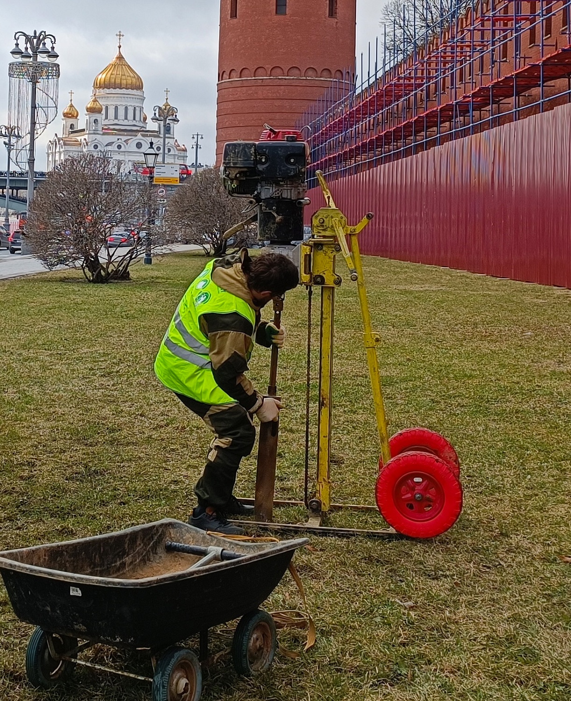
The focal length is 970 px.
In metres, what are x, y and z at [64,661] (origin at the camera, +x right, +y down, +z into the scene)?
(-0.71, 0.99, 3.10)

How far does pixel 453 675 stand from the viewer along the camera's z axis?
3189 millimetres

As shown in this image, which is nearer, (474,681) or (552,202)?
(474,681)

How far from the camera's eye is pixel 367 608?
3727 mm

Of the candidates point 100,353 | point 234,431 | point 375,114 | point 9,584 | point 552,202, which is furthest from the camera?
point 375,114

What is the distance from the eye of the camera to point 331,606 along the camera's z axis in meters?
3.74

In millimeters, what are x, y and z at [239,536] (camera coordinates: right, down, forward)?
(-179, 725, 3779)

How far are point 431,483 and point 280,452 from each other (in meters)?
1.84

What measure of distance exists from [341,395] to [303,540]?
4.70 metres

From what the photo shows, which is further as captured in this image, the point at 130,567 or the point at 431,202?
the point at 431,202

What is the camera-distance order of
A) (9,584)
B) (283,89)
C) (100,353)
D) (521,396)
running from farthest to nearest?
(283,89), (100,353), (521,396), (9,584)

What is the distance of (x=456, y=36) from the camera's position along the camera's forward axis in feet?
104

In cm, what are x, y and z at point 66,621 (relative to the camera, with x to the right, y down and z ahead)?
(-66, 81, 291)

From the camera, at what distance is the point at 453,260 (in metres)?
24.8

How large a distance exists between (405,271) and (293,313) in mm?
10449

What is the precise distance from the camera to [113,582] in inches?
110

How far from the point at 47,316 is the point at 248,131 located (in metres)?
50.6

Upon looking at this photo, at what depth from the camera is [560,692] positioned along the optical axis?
308 centimetres

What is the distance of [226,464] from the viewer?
177 inches

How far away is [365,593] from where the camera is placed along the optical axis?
3867 mm

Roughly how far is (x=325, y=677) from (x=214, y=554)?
0.55 meters

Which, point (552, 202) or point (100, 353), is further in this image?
point (552, 202)

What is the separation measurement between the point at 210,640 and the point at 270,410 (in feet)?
4.31
